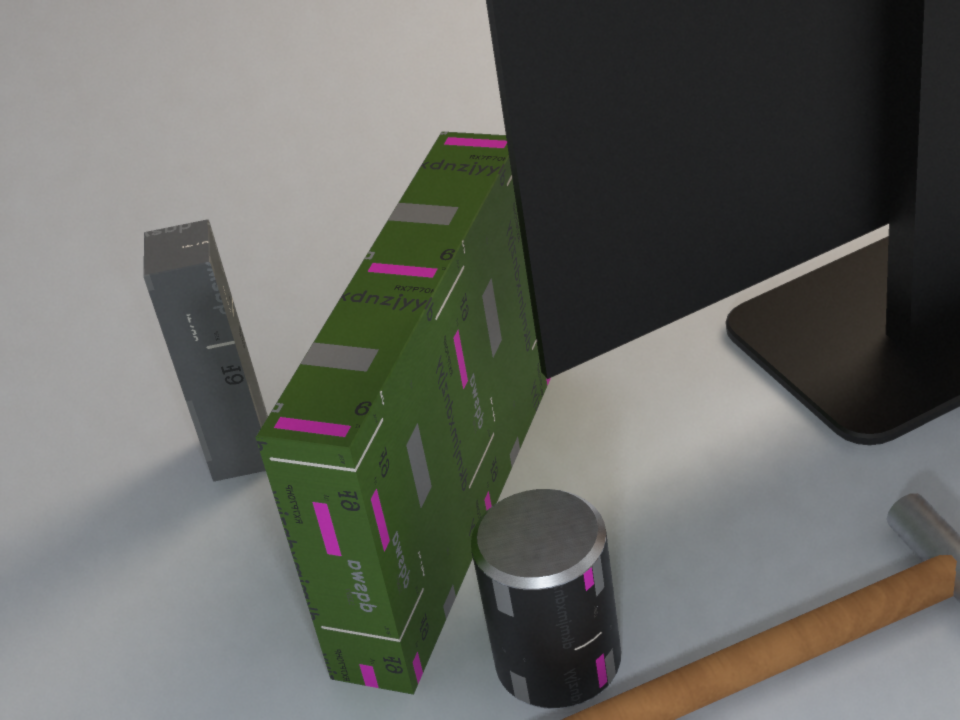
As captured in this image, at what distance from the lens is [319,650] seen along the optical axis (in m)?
0.97

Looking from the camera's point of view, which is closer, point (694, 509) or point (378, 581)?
point (378, 581)

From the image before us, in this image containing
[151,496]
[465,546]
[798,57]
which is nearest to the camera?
[798,57]

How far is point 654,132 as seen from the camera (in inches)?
35.78

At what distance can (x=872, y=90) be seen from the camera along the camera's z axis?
0.97m

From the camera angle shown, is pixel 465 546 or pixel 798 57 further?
pixel 465 546

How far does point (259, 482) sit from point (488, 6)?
40.9 centimetres

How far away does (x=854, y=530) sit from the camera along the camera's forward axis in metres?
0.98

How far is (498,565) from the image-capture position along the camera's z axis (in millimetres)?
851

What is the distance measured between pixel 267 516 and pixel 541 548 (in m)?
0.27

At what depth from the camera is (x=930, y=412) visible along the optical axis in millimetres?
1039

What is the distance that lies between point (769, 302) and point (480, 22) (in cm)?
53.6

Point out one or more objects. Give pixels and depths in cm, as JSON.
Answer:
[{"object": "can", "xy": [548, 597], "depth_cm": 84.5}]

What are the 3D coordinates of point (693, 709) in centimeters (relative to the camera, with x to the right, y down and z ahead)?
(11.8, 19.4, 88.4)

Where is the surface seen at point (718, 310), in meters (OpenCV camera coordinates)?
(0.174, -0.036, 1.163)

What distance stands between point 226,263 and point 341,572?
48.1cm

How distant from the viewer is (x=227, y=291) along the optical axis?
41.03 inches

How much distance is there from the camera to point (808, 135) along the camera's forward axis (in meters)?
0.97
